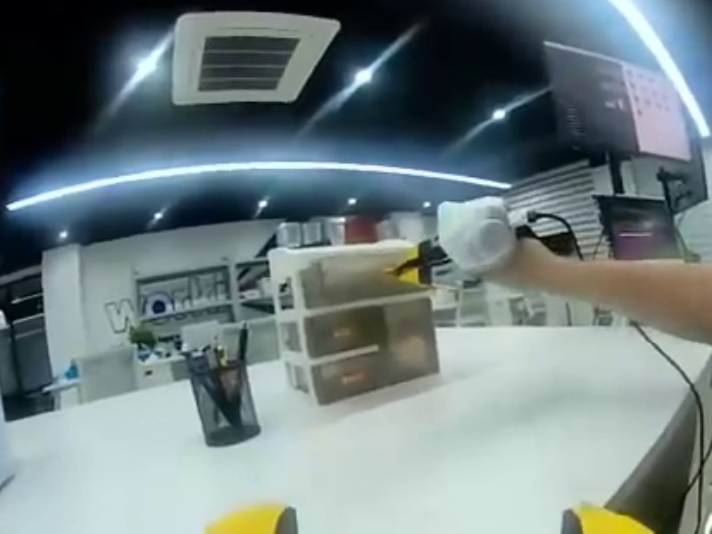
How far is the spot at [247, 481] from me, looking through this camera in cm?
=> ~28.8 centimeters
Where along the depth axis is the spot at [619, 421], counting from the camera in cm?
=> ~25.0 centimeters
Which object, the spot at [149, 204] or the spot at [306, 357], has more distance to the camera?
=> the spot at [149, 204]
